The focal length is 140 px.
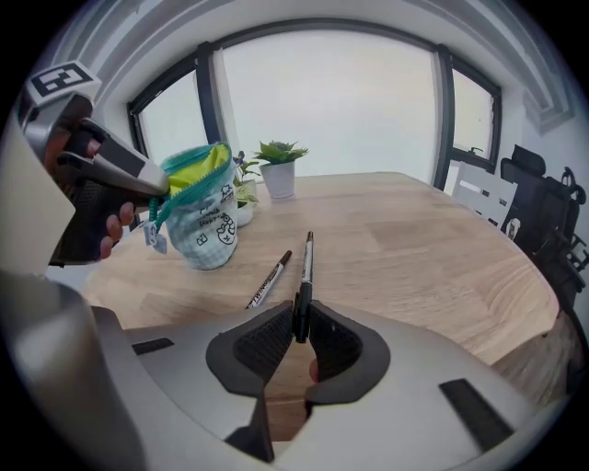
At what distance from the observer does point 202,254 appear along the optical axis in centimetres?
16.6

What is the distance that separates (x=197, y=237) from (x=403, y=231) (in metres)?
0.317

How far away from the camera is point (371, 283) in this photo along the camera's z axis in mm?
144

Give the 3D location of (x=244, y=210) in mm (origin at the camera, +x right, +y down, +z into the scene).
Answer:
(-116, -50, 267)

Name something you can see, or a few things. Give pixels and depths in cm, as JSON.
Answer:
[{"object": "pouch", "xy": [201, 222], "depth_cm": 14.7}]

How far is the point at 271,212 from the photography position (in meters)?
0.331

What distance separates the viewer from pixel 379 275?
15.1 centimetres

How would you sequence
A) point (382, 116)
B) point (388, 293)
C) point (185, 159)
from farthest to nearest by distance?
point (382, 116), point (185, 159), point (388, 293)

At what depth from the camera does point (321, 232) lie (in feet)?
0.779

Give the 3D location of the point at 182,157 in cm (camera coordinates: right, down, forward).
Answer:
(-17.1, -11.1, 14.8)

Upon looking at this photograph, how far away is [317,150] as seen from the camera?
863 mm

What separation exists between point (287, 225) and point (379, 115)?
3.450 feet

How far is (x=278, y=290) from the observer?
15.3 cm

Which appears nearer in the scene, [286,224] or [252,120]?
[286,224]

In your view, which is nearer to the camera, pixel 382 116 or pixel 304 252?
pixel 304 252

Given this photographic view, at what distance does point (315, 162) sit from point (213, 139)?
719 mm

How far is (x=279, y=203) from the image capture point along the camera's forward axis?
1.205ft

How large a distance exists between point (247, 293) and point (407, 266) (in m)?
0.205
